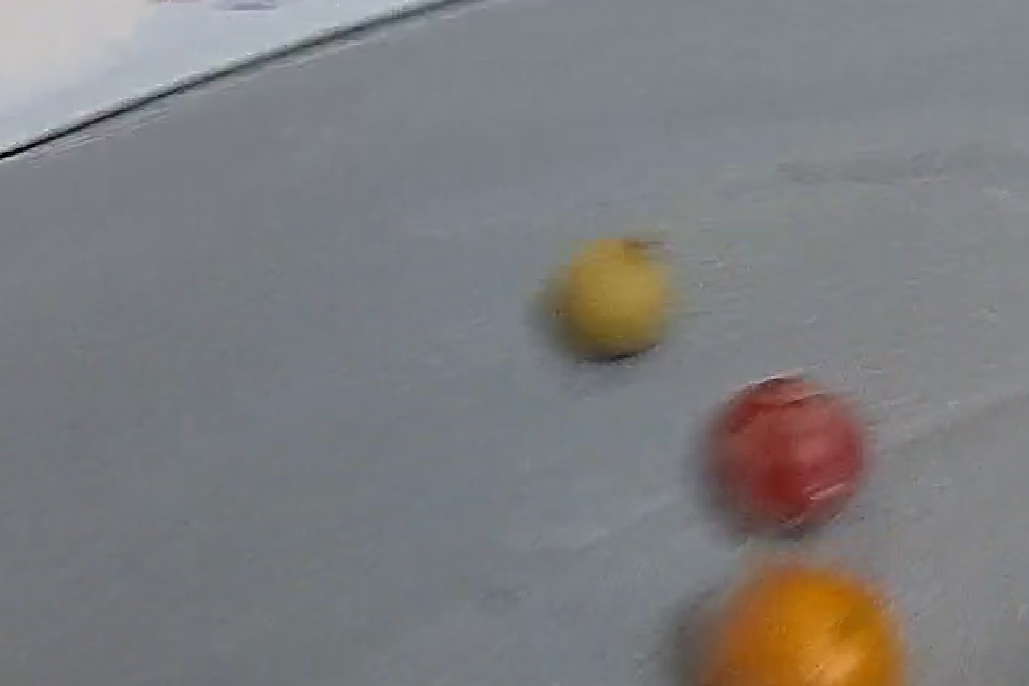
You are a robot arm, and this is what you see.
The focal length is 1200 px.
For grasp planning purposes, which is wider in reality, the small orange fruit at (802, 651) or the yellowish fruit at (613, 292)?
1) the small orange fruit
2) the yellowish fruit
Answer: 1) the small orange fruit
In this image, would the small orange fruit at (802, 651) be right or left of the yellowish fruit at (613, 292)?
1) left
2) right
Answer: 2) right
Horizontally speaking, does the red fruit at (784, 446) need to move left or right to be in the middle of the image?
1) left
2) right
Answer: 1) left
